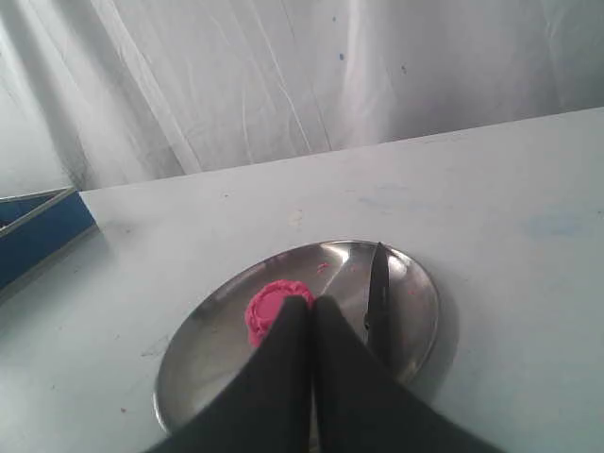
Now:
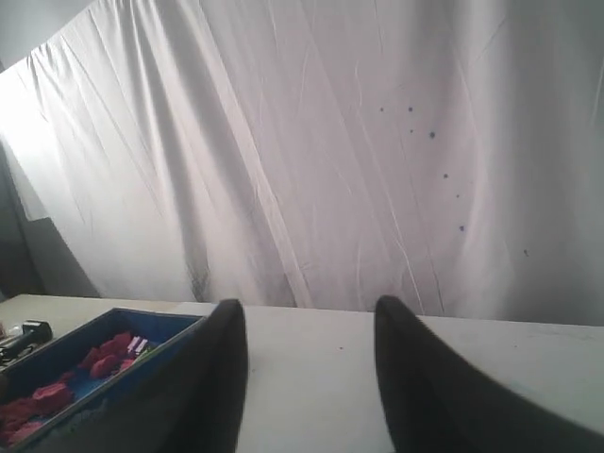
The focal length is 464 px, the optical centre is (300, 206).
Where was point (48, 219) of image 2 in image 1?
out of view
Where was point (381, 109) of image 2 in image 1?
out of view
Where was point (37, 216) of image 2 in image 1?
out of view
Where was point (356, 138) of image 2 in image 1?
out of view
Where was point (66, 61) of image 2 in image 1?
out of view
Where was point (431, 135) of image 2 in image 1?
out of view
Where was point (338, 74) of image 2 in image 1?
out of view
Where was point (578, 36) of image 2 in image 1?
out of view
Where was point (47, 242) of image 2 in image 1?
out of view
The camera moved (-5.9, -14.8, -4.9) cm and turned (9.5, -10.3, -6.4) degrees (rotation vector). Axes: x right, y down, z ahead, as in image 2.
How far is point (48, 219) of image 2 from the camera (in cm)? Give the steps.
Match in image 1: out of view, so can't triangulate
Depth by eye ≈ 206.1 cm
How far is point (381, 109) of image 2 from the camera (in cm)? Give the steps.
Match in image 1: out of view, so can't triangulate
Depth by eye ≈ 92.5 cm
